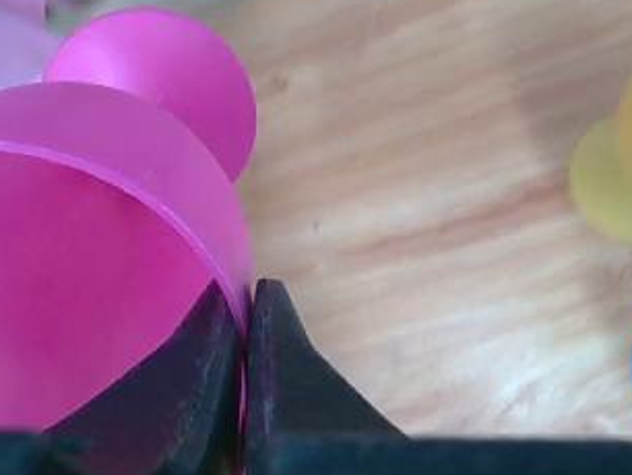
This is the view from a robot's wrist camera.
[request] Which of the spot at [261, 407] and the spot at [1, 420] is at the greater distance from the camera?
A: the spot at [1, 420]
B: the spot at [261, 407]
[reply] A: the spot at [1, 420]
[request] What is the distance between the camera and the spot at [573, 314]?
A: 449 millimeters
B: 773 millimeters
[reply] A: 449 millimeters
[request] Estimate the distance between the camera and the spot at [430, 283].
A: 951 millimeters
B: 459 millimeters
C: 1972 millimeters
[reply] B: 459 millimeters
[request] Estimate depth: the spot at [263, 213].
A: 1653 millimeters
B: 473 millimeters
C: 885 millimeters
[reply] B: 473 millimeters
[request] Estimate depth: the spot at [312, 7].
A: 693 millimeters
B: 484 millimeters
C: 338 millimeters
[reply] B: 484 millimeters
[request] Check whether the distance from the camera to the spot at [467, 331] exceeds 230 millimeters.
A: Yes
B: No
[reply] A: Yes
